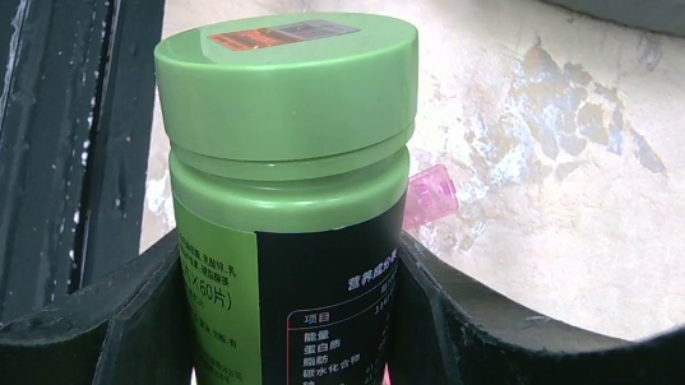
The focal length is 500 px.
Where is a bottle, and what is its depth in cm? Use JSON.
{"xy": [290, 111], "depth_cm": 7.6}
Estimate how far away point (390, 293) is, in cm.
10.9
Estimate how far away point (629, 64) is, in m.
0.343
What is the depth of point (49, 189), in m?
0.326
